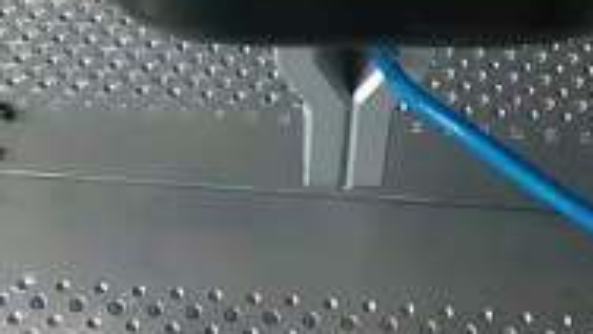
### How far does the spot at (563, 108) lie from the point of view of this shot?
59.0 centimeters

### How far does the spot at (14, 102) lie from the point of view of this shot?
57.6 centimeters

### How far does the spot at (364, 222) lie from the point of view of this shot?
53.3 centimeters

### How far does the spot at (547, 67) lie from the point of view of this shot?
61.1 centimeters

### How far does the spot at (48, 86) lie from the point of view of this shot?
58.4 centimeters

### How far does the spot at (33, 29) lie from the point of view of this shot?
61.4 centimeters

